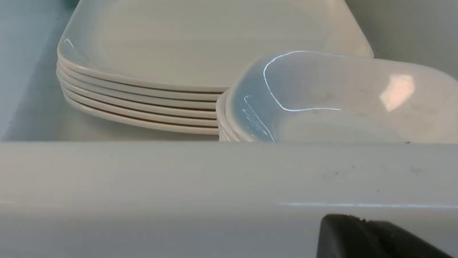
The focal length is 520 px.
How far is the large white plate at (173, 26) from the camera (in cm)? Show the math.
Actual span ≈ 24.0 cm
Edges: (67, 27), (359, 28)
Apparent span = sqrt((359 - 67)^2 + (28 - 27)^2) = 292 px
Distance from the camera = focal length * actual span / apparent span = 520 * 24.0 / 292 = 42.7 cm
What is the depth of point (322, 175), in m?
0.131
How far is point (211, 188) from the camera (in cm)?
12.9
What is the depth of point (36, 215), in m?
0.129
